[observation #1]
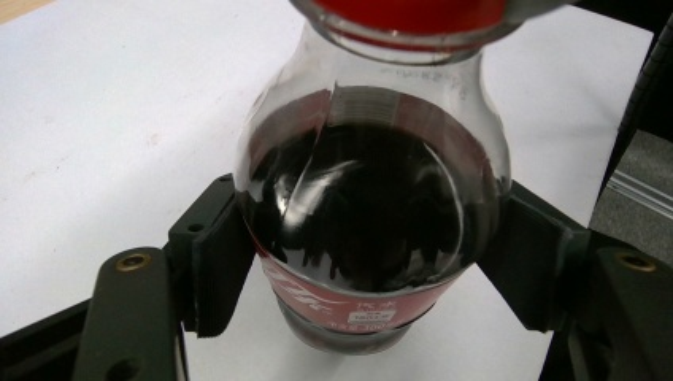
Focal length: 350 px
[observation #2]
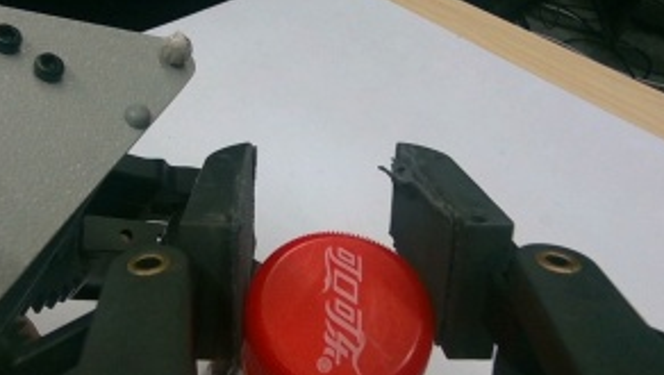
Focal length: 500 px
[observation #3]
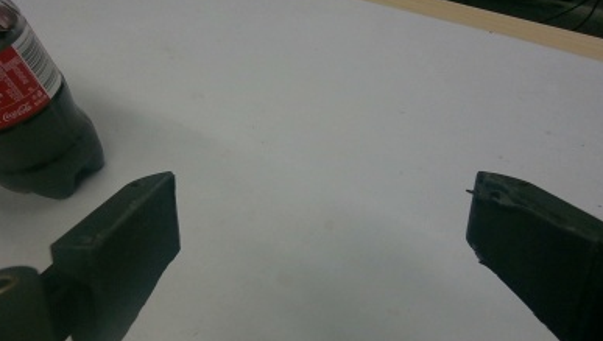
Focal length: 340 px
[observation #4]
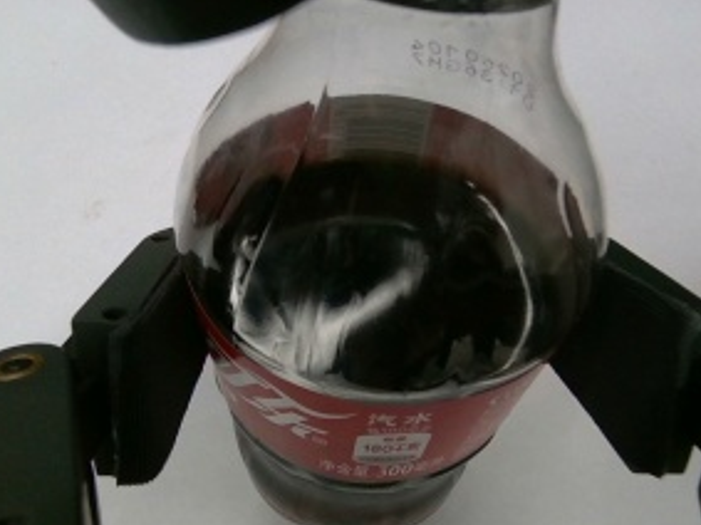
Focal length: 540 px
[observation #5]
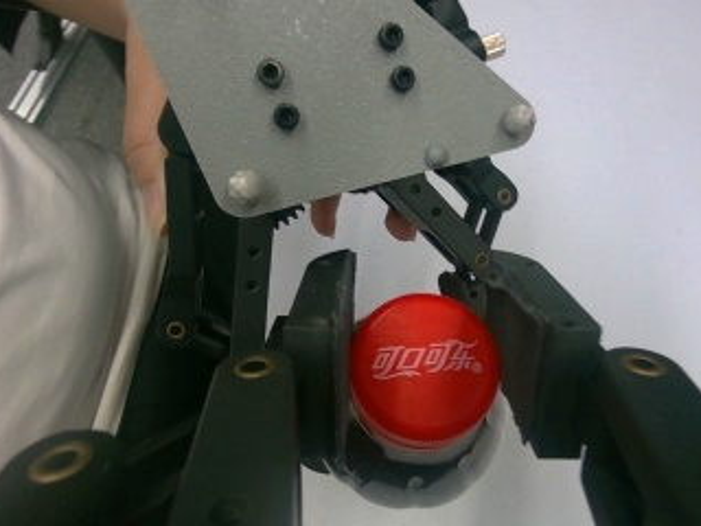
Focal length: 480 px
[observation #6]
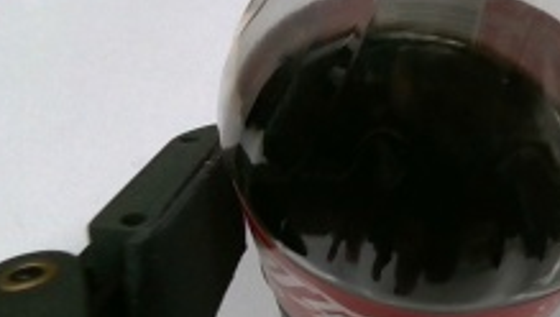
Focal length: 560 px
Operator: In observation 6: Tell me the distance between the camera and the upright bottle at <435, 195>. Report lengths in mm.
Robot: The upright bottle at <435, 195> sits about 66 mm away.
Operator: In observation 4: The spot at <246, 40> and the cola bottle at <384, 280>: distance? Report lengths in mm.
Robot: That's roughly 294 mm.
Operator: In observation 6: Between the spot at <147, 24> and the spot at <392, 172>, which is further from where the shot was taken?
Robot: The spot at <147, 24> is farther.
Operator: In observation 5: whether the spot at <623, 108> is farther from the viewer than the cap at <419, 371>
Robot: Yep.
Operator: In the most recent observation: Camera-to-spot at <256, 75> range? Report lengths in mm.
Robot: Depth: 78 mm.
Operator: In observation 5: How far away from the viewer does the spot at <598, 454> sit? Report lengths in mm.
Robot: Somewhere near 68 mm.
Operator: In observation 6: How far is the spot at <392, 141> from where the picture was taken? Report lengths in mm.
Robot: It's roughly 66 mm from the lens.
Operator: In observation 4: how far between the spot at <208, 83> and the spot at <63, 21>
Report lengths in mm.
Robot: 113 mm
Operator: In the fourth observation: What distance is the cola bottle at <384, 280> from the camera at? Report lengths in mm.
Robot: Approximately 66 mm.
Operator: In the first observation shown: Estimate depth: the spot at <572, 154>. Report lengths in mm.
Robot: It's 255 mm away.
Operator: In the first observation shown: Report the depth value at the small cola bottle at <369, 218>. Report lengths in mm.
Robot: 65 mm.
